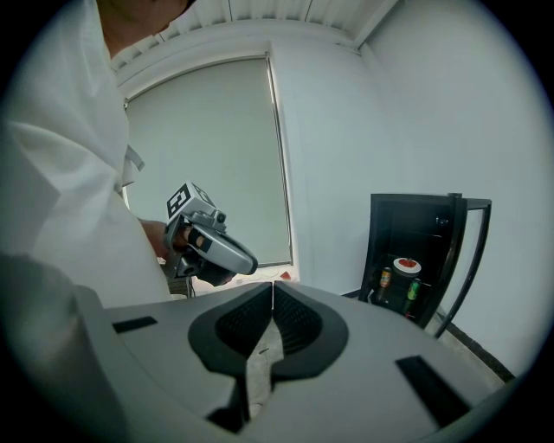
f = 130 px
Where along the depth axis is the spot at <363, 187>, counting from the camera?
92.8 centimetres

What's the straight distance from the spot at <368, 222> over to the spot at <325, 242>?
42.5 centimetres

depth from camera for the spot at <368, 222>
98.6 centimetres

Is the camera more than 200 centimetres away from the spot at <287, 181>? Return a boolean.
False

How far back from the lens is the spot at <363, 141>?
85.9 centimetres

